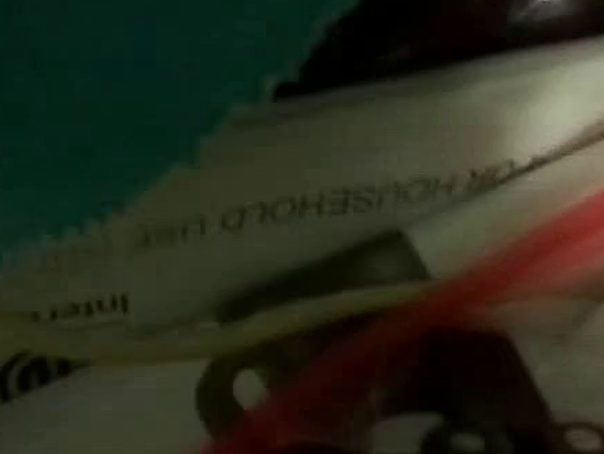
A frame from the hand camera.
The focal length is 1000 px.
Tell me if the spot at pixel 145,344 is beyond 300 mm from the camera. No
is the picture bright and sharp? no, it's dark and blurry
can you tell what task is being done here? not clear from this view
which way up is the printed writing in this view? the printed writing looks upside down.
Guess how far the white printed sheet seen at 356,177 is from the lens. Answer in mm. 158 mm
